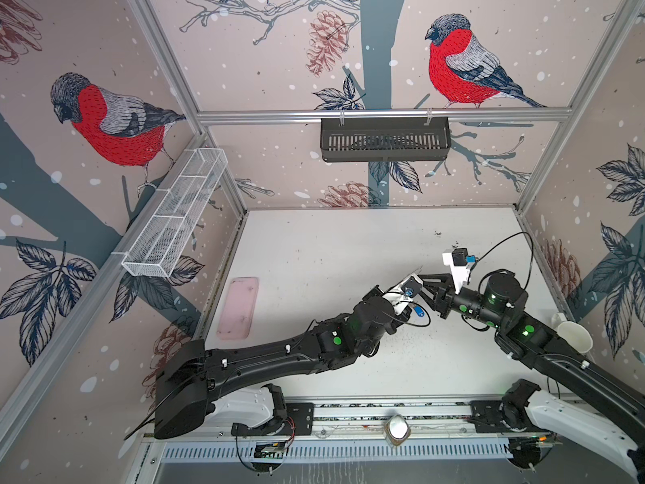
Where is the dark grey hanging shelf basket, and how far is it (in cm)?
(342, 140), 97.3 cm
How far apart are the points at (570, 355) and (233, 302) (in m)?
0.904
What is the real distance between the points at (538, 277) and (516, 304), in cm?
61.0
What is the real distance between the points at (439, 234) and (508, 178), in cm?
36.7
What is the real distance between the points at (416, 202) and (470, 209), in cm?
23.4
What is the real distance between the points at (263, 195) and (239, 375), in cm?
92.9
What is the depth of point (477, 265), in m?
0.600
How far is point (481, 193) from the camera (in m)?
1.238
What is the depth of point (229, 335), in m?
0.881
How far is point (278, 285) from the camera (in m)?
1.020
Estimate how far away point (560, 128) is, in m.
0.988
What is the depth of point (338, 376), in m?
0.824
